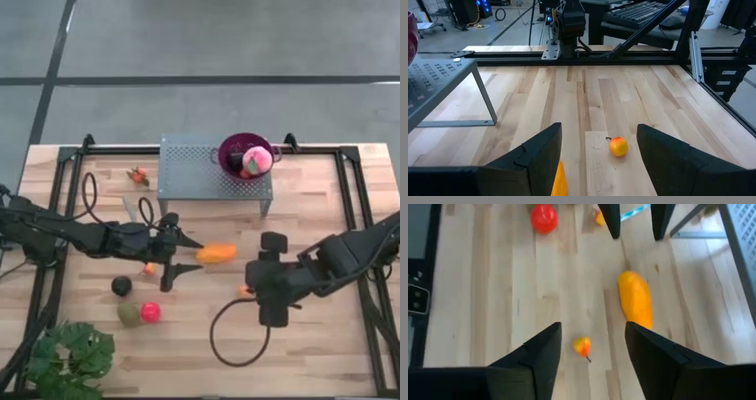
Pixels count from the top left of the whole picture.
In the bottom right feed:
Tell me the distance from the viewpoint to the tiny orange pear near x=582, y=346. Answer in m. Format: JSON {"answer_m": 0.302}
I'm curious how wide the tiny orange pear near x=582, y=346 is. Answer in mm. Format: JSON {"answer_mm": 29}
